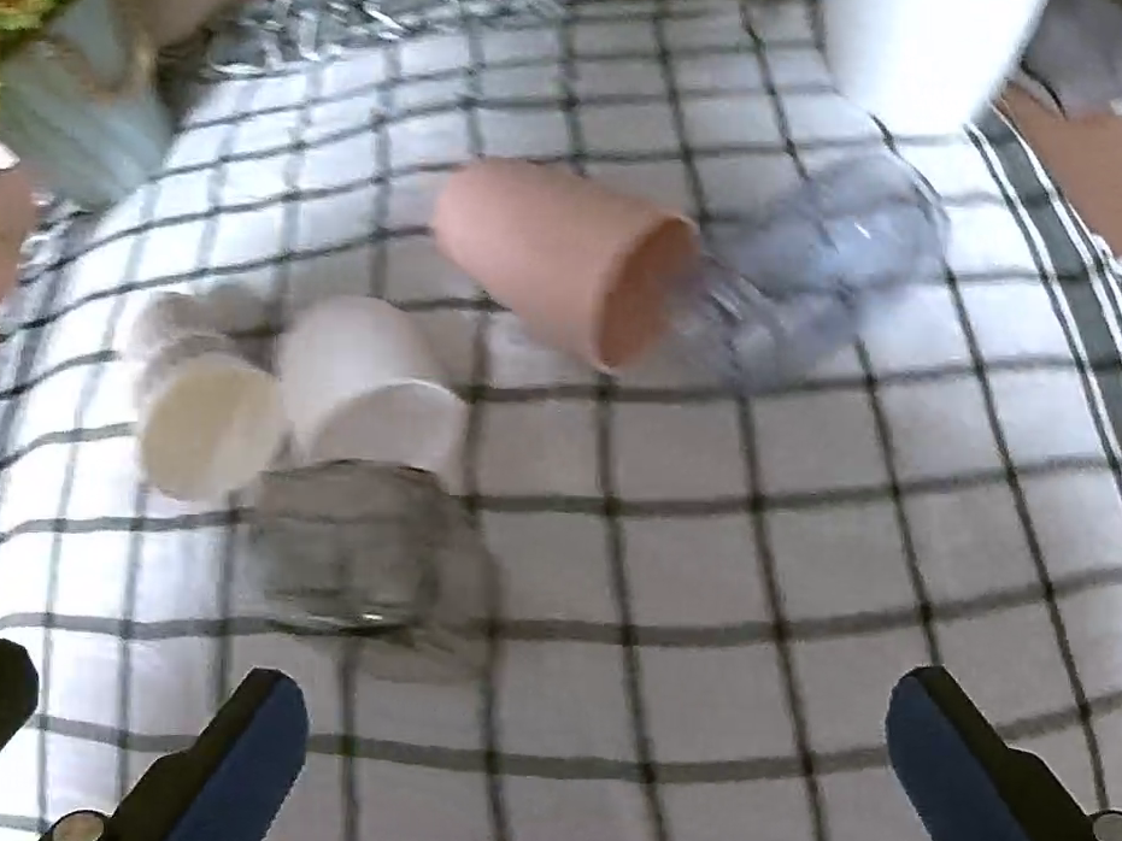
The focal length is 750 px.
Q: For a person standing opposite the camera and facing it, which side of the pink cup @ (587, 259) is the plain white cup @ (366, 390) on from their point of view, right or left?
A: Right.
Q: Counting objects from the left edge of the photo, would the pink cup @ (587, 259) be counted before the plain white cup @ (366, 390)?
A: No.
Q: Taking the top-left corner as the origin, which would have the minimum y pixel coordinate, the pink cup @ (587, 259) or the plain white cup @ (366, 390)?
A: The pink cup.
